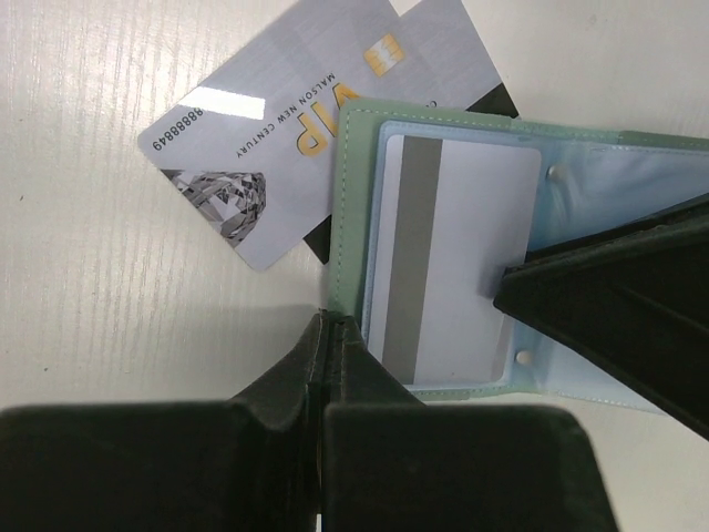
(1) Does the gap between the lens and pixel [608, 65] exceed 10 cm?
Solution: yes
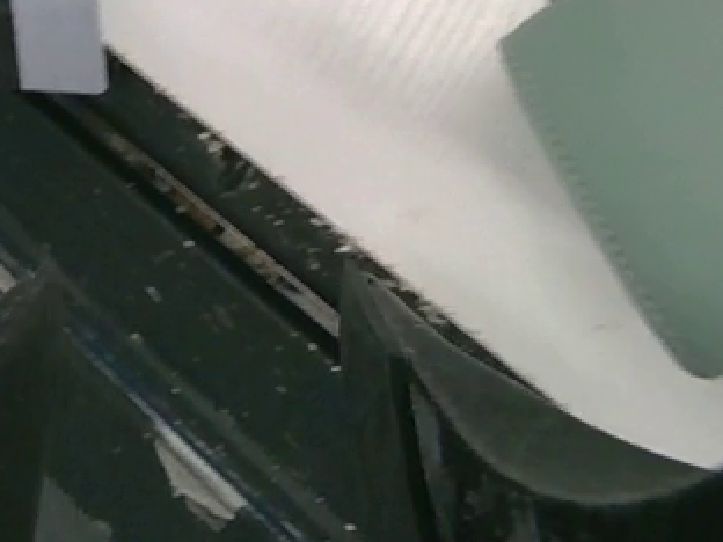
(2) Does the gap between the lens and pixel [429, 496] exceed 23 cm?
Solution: no
